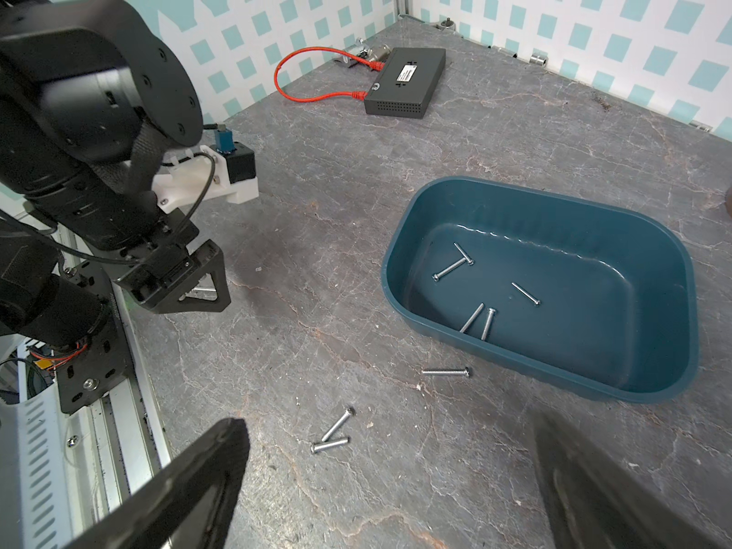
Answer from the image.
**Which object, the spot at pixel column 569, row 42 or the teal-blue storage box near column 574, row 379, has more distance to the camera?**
spot at pixel column 569, row 42

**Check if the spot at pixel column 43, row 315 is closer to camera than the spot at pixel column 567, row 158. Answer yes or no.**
Yes

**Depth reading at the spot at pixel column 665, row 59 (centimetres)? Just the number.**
39.5

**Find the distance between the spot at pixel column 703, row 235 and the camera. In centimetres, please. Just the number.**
30.8

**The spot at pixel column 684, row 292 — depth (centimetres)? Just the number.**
22.5

